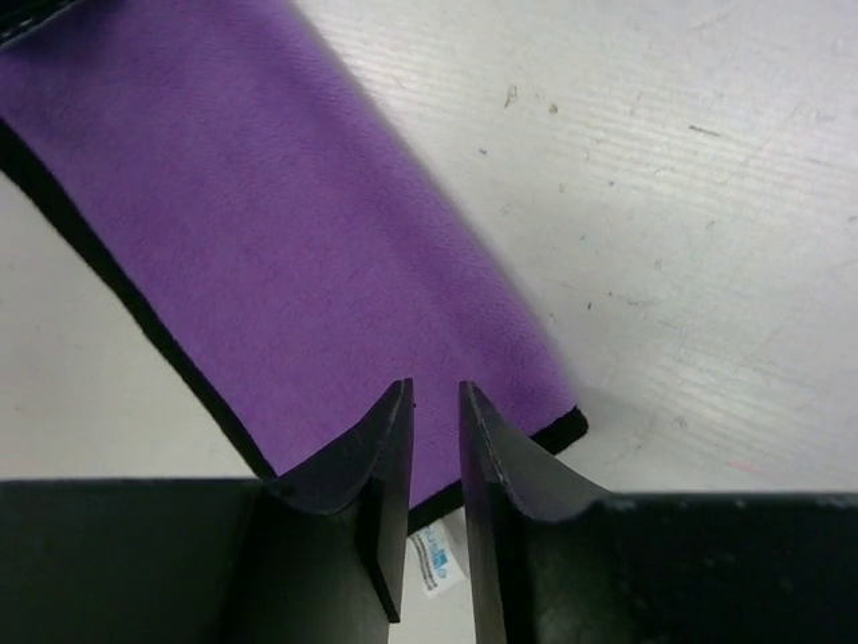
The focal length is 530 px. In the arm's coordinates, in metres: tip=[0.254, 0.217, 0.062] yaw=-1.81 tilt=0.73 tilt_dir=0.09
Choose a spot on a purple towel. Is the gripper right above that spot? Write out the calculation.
Purple towel: pixel (295, 242)
Spot straight below the gripper: (476, 351)
Gap right in the image ≈ -0.074 m
Gap up in the image ≈ 0.041 m
Image right, in the arm's axes = (cos(yaw), sin(yaw)) = (cos(-1.81), sin(-1.81)) = (-0.237, -0.972)
Image up, in the arm's axes = (-sin(yaw), cos(yaw)) = (0.972, -0.237)
Move = gap right · image right + gap up · image up = -0.074 · (-0.237, -0.972) + 0.041 · (0.972, -0.237) = (0.057, 0.062) m
Target = tip + move = (0.254, 0.217) + (0.057, 0.062) = (0.311, 0.279) m
Distance to move = √(0.057² + 0.062²) = 0.084 m
Lined up (within 0.02 m)? 0.084 ≥ 0.02, so no
